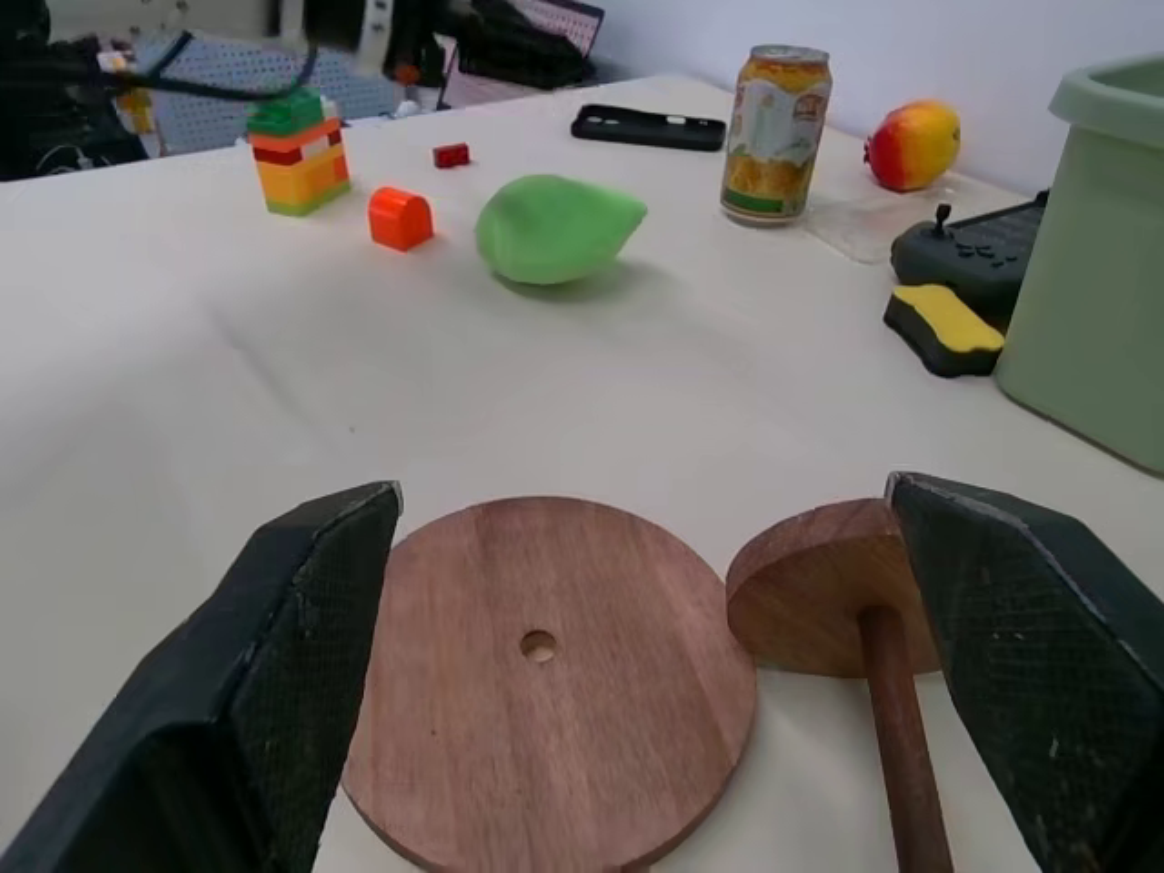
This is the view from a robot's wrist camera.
From the lens, the orange block near (397, 213) is about 48 cm away.
The image puts the green plush toy near (548, 228) at a depth of 42 cm.
The breadth of the orange block near (397, 213) is about 4 cm.
